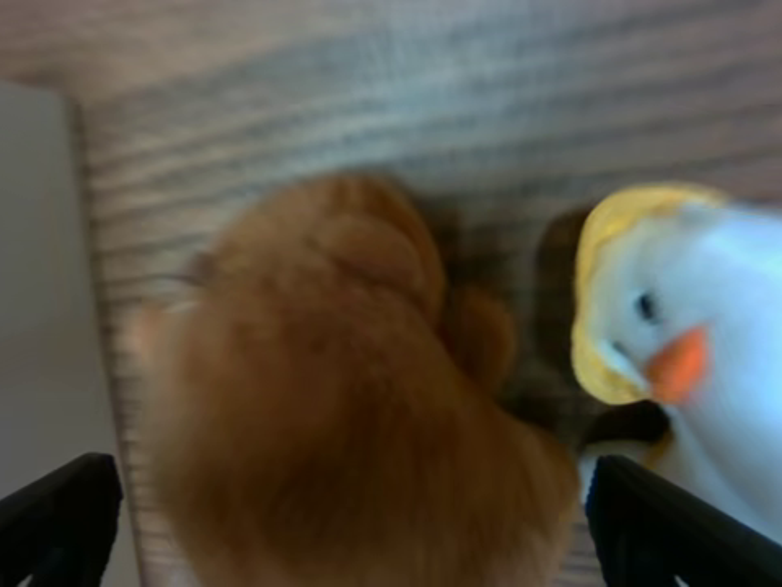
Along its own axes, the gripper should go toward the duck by 6.9 centimetres right and 2.5 centimetres up.
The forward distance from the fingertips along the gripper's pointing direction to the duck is 1.3 centimetres.
